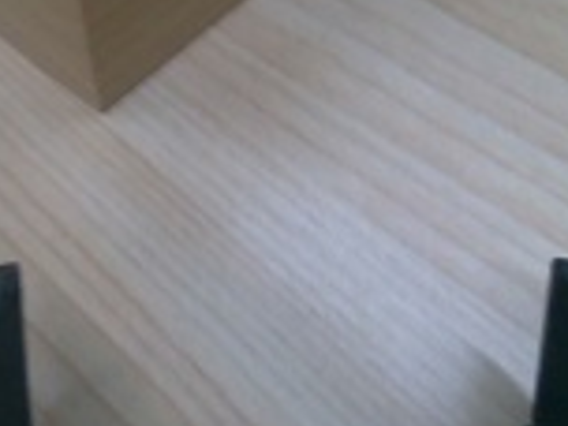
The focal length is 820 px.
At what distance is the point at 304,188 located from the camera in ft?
0.405

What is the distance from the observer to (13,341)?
0.269 ft

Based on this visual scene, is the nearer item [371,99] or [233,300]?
[233,300]

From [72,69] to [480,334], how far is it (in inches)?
2.82

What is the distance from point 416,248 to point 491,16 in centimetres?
4.9

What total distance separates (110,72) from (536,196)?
0.067m

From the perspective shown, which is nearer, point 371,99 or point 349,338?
point 349,338

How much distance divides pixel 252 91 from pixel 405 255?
0.121ft

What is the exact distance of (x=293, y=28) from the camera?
0.460ft

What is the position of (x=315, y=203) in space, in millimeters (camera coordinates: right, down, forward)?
(4, -1, 122)

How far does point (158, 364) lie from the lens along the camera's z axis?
0.353 feet

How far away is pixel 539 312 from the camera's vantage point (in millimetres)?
116

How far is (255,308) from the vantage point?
4.45 inches

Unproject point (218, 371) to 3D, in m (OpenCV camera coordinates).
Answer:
(-0.009, 0.021, 0.108)

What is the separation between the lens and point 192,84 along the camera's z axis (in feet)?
0.435

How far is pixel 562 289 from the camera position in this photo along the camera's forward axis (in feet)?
0.285

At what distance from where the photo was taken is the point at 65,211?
0.389 ft

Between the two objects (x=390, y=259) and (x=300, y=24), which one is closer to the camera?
(x=390, y=259)

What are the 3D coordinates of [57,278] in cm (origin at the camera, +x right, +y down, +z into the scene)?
(-3.2, 0.9, 11.3)
